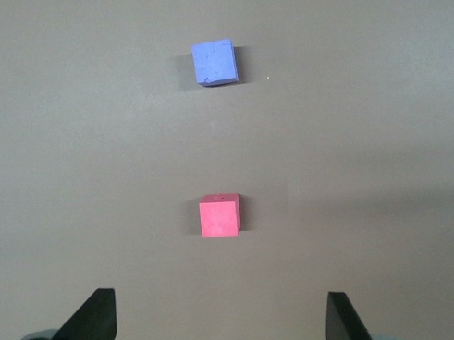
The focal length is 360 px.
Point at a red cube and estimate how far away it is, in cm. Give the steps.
Pixel: (220, 216)
Edges: (200, 216), (239, 214)
Span in pixels = √((239 - 200)² + (216 - 214)²) = 39 px
Real span ≈ 6.6 cm
Distance from the camera = focal length · real span / span in pixels = 360 · 6.6 / 39 = 60.9 cm
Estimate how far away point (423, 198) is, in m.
0.62
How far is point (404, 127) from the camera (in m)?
0.60
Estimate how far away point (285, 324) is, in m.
0.67
